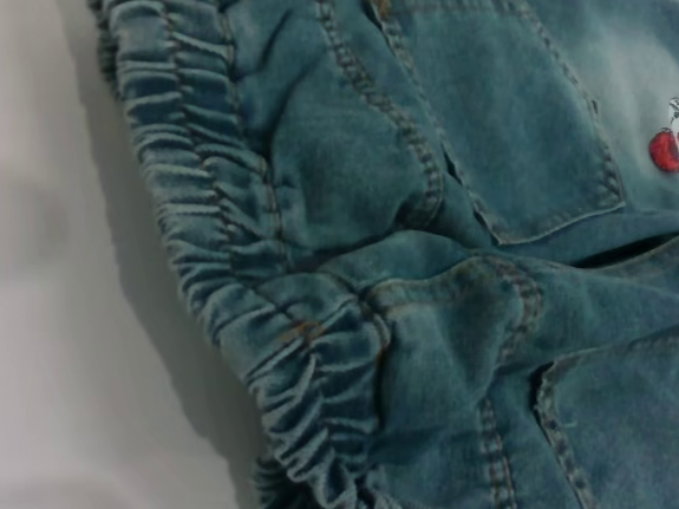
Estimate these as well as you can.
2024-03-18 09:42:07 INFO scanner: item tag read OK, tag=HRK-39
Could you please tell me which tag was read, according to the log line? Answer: The tag that was read is HRK-39.
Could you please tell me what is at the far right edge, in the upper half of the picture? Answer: It is a small, round red design on the fabric, partly cut off by the edge of the picture.
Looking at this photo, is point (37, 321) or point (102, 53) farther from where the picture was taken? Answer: point (102, 53)
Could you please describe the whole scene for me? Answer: A blue denim garment with a gathered, elasticated edge lies on a pale, plain surface. It has stitched seams and patch-like pockets, and part of a small red design shows on the fabric. The picture is slightly blurry, and the garment casts a soft shadow.
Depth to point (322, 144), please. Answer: about 8.8 inches
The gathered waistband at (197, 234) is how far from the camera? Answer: about 7.8 inches
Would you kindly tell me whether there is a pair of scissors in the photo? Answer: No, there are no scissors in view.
